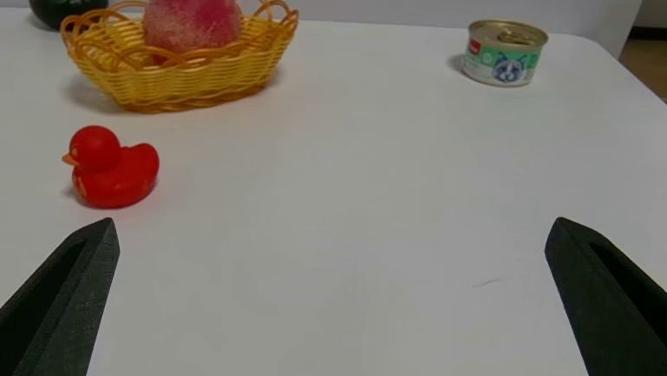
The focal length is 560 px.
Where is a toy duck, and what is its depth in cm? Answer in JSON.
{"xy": [114, 173], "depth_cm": 31.4}
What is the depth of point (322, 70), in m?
0.49
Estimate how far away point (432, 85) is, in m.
0.48
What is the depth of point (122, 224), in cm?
31.5
